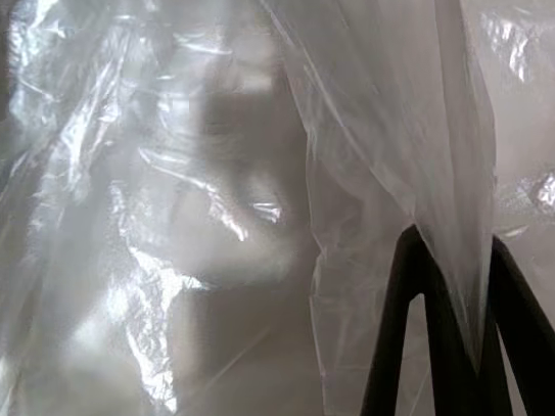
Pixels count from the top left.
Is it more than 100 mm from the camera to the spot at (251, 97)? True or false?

true

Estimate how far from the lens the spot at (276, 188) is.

about 191 mm

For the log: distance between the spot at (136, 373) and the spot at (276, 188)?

about 67 mm

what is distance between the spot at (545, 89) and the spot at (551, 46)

about 13 mm

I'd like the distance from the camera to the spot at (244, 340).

about 195 mm

